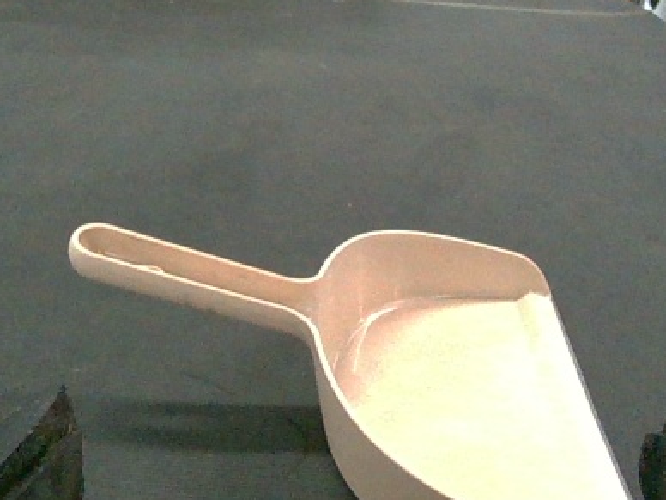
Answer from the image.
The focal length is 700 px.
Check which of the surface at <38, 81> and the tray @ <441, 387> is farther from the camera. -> the surface at <38, 81>
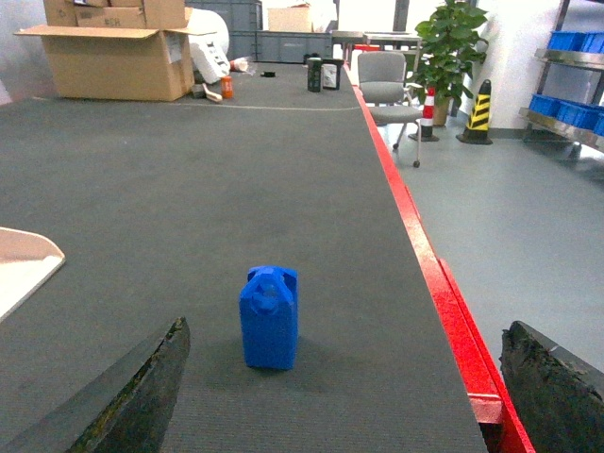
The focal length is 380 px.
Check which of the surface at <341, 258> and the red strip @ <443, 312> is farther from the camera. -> the surface at <341, 258>
